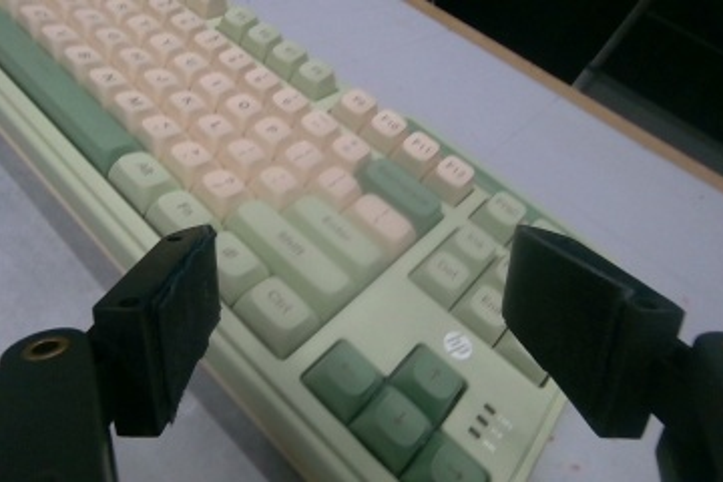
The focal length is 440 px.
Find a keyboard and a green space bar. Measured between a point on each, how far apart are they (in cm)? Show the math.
Keyboard: at (177, 117), depth ≈ 18.2 cm
Green space bar: at (75, 111), depth ≈ 16.7 cm
Offset across the image ≈ 3.5 cm
Depth offset = 18.2 - 16.7 = 1.5 cm
Straight-line distance = sqrt(offset across the image^2 + depth offset^2) = sqrt(3.5^2 + 1.5^2) = 3.8 cm
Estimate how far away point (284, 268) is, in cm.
14.6
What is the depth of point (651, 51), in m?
1.288
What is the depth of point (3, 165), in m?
0.176
